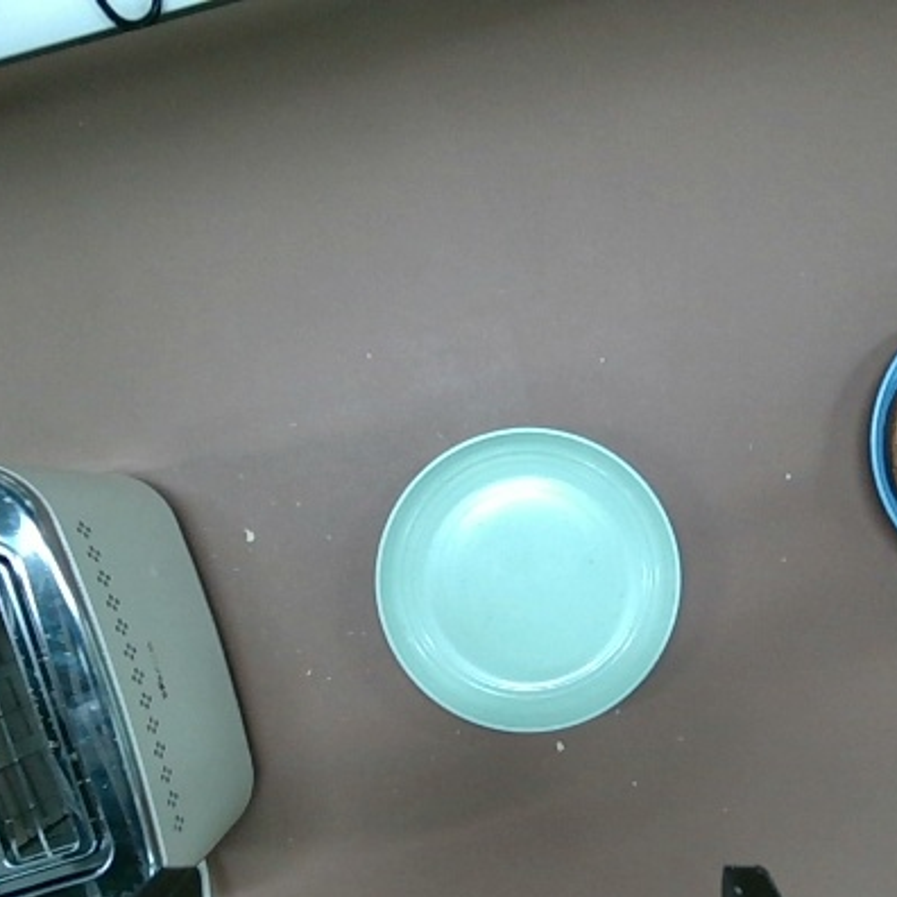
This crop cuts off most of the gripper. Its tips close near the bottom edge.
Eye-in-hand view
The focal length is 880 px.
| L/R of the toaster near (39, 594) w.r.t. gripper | left |
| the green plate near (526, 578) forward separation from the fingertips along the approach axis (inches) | 16.9 |
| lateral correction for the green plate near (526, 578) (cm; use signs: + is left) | -1.3 |
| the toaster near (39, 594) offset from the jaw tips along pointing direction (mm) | 249 |
